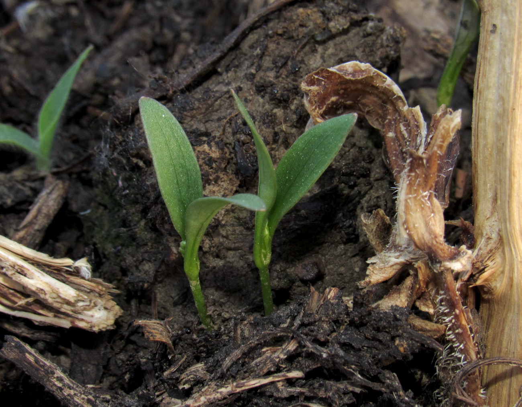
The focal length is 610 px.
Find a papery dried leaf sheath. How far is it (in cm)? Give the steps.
Pixel: (414, 200)
Edge pixels: (356, 62), (479, 403)
Size in the image = √((479 − 356)² + (403 − 62)²) = 363 px
Real size ≈ 5.0 cm
Distance = focal length × real size ÷ size in the image = 610 × 5.0 ÷ 363 = 8.4 cm
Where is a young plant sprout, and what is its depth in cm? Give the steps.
Pixel: (184, 189)
Edge pixels: (158, 102), (210, 327)
Size in the image = √((210 − 158)² + (327 − 102)²) = 231 px
Real size ≈ 3.2 cm
Distance = focal length × real size ÷ size in the image = 610 × 3.2 ÷ 231 = 8.5 cm
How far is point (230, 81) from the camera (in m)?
0.107
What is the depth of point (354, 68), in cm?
9.3
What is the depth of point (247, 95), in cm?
10.5
